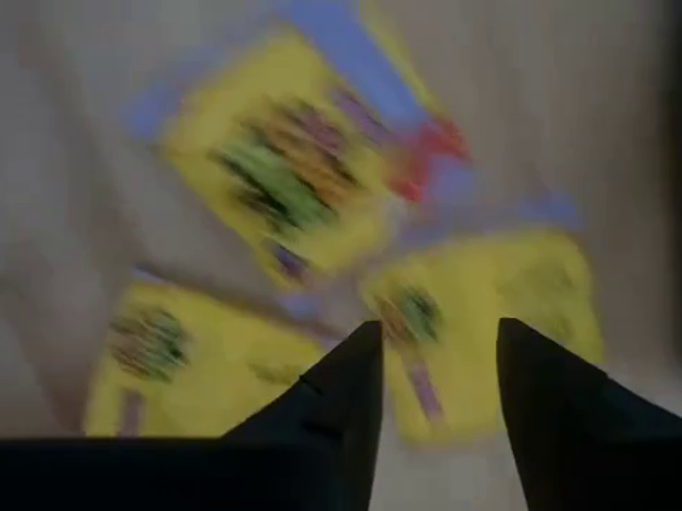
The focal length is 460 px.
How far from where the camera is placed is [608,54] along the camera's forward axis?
0.147 metres

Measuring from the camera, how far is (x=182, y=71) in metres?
0.145

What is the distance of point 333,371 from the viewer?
7.7cm

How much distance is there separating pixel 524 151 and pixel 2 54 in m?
0.163

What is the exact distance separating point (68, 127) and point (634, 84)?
0.184 metres

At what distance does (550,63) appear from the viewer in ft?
0.482

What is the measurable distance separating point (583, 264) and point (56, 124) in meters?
0.177

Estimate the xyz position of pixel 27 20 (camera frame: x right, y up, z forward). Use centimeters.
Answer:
(-9.0, 6.8, 14.2)

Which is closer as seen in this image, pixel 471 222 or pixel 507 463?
pixel 471 222

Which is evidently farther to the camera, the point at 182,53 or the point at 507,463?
the point at 507,463

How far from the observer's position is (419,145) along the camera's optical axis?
0.491ft

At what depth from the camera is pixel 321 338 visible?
163mm

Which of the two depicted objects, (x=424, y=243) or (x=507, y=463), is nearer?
(x=424, y=243)

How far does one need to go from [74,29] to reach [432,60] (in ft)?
0.351

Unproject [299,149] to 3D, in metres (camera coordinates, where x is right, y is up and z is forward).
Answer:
(-0.012, 0.032, 0.143)

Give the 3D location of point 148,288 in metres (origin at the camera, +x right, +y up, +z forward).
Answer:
(-0.061, -0.011, 0.153)

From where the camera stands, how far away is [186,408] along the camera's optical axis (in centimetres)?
15.2

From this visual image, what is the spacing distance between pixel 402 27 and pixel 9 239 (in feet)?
0.462

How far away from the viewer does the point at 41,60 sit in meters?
0.144

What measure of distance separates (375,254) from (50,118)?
4.24 inches

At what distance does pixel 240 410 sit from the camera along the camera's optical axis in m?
0.154
